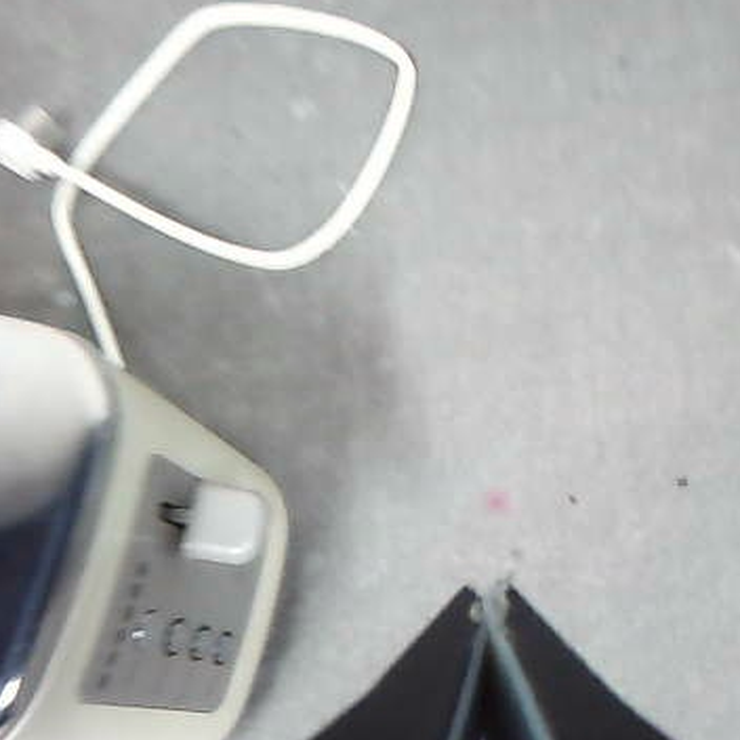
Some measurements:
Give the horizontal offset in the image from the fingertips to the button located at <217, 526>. 4 inches left or so.
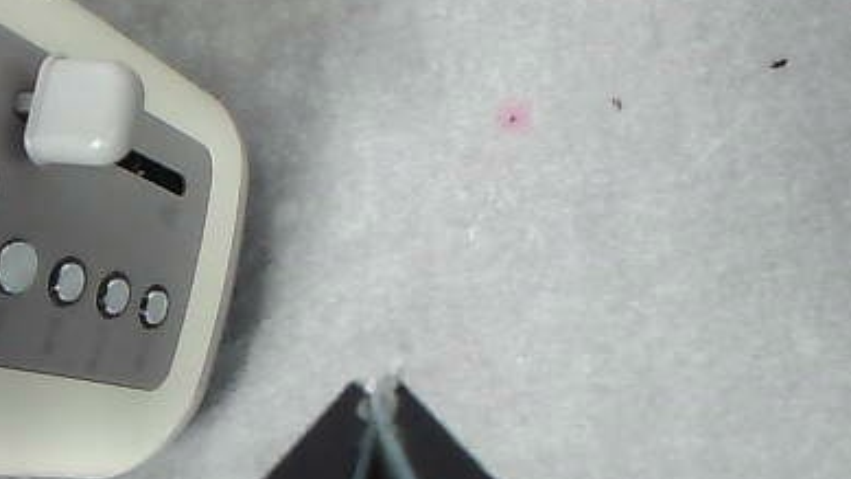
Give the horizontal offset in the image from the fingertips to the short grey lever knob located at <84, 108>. 3 inches left or so.
